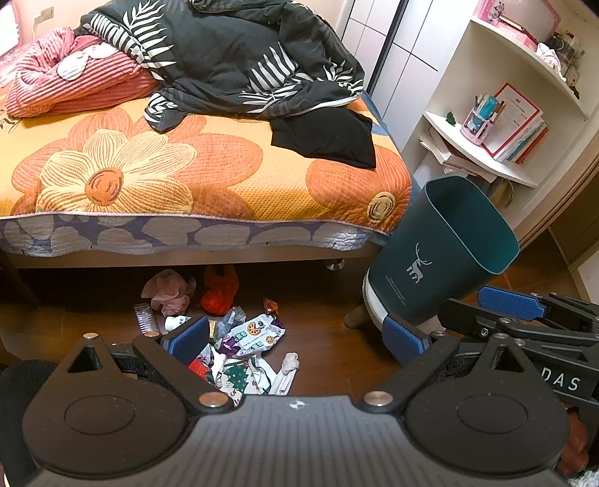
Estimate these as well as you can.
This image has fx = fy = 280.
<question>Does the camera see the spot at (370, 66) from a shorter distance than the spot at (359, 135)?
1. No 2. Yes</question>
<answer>1</answer>
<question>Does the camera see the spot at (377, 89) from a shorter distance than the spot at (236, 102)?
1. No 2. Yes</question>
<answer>1</answer>
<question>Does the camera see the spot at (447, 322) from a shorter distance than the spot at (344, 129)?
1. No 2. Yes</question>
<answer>2</answer>
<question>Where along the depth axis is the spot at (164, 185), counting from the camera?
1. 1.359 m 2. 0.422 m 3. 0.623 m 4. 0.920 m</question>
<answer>2</answer>
